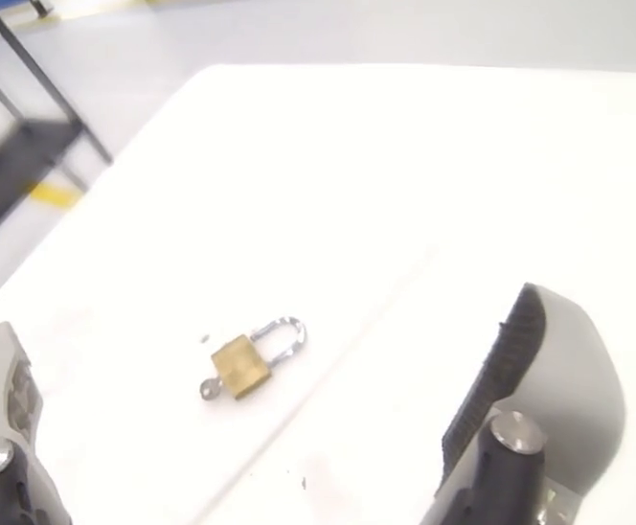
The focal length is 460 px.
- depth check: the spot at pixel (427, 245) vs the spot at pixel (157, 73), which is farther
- The spot at pixel (157, 73)
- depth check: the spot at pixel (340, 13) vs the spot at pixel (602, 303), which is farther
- The spot at pixel (340, 13)
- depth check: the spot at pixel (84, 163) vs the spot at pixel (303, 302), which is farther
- The spot at pixel (84, 163)
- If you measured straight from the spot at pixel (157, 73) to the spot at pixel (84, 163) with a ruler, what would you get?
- 0.745 metres
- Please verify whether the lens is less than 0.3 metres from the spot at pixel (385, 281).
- Nope
